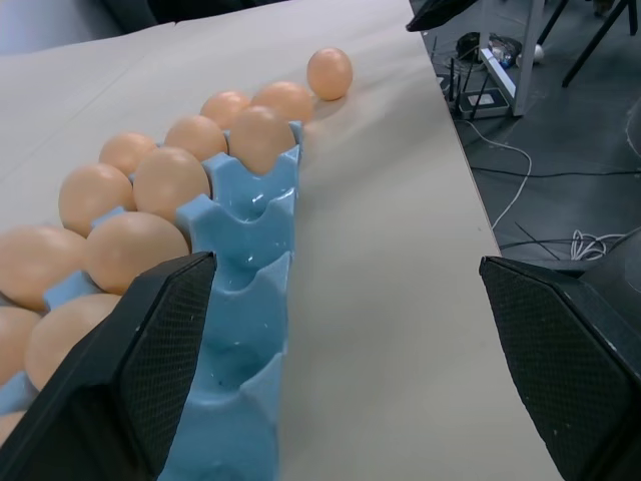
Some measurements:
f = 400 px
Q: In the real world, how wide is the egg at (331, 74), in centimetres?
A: ~3.7 cm
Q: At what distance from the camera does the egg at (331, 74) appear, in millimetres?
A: ~312 mm
